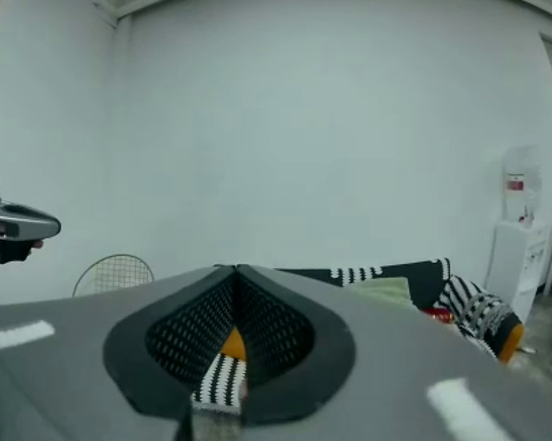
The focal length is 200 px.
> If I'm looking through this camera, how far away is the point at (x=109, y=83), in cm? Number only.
115.9
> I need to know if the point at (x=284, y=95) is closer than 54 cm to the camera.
no
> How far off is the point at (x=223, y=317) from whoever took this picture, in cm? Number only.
10.7
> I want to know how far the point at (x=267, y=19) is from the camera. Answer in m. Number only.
1.053
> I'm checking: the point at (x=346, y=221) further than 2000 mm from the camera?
no
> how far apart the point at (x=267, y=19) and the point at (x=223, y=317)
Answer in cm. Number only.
176.7
